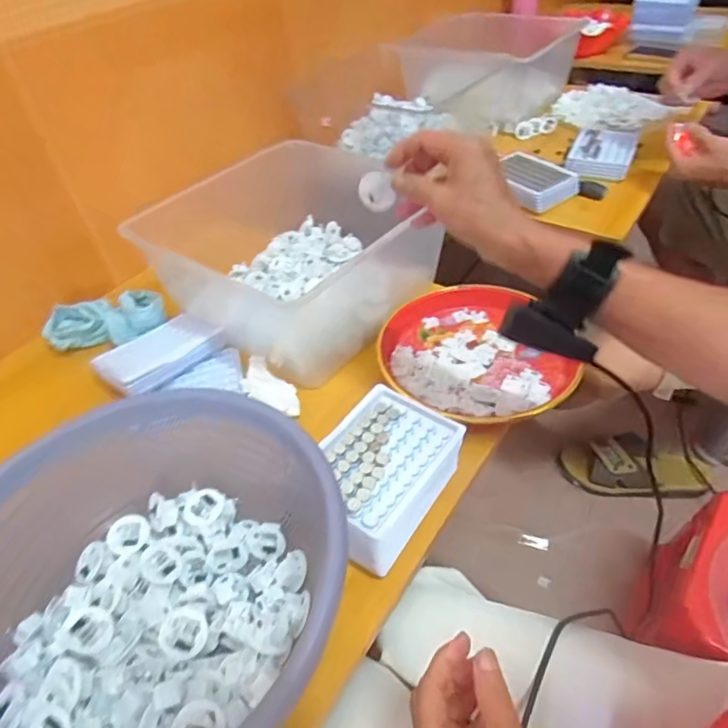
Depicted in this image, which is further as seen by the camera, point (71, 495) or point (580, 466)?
point (580, 466)

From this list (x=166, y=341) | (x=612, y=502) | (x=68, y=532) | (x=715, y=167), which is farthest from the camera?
(x=612, y=502)

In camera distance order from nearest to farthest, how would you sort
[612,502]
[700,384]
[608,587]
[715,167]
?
[700,384]
[715,167]
[608,587]
[612,502]

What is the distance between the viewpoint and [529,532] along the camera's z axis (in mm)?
976

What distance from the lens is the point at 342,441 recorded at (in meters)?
0.460

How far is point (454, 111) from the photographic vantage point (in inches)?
41.06

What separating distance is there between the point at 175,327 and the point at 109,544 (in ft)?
0.942

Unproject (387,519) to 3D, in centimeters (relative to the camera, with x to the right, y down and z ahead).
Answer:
(1.8, 12.1, 41.1)

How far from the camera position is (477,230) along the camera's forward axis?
1.281 ft

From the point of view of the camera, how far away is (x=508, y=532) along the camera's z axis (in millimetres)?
979

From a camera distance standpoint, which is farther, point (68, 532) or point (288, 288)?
point (288, 288)

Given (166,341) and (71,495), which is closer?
(71,495)

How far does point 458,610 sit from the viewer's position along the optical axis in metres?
0.457

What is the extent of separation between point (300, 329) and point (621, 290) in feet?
1.153

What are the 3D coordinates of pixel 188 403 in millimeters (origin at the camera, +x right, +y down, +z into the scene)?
(-146, 33, 444)

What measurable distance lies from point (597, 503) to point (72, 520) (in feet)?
2.921

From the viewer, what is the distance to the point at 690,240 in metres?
1.049

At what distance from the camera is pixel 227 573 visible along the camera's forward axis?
0.438 m

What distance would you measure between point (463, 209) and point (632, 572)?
782mm

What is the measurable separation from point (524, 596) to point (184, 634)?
65.9 cm

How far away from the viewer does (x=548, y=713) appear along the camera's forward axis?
1.381 ft

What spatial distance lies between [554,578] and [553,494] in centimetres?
17.3

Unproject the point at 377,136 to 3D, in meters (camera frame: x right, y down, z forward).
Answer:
(0.024, -0.411, 0.959)
